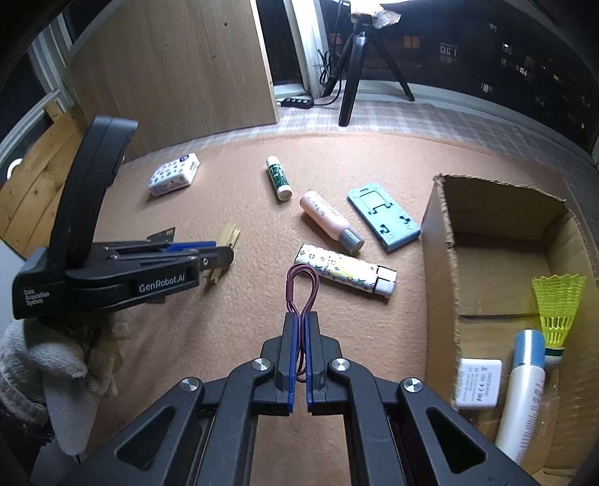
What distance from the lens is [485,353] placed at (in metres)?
0.122

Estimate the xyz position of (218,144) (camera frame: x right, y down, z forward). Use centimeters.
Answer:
(-14.1, -19.9, 34.4)

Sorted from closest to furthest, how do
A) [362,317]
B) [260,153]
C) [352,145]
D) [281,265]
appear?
1. [362,317]
2. [281,265]
3. [352,145]
4. [260,153]

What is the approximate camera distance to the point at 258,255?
0.208 m

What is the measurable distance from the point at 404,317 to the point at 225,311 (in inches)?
5.67

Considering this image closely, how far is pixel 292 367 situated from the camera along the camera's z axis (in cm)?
8.0

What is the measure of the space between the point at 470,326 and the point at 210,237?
0.835ft

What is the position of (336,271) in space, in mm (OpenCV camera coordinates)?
(27, 9, 175)

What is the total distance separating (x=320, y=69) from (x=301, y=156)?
0.709 feet

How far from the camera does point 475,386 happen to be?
3.77 inches

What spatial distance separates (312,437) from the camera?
4.95 inches

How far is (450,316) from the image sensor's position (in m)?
0.100

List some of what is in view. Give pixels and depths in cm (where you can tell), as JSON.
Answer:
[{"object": "thin maroon hair tie", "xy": [300, 285]}, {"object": "open cardboard box", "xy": [437, 232], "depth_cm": 13.3}]

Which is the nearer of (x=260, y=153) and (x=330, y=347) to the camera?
(x=330, y=347)

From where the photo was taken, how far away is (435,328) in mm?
127

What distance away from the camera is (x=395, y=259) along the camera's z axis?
18.1cm

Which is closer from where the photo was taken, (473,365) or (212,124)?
(473,365)

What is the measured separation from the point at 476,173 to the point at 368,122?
0.178 metres
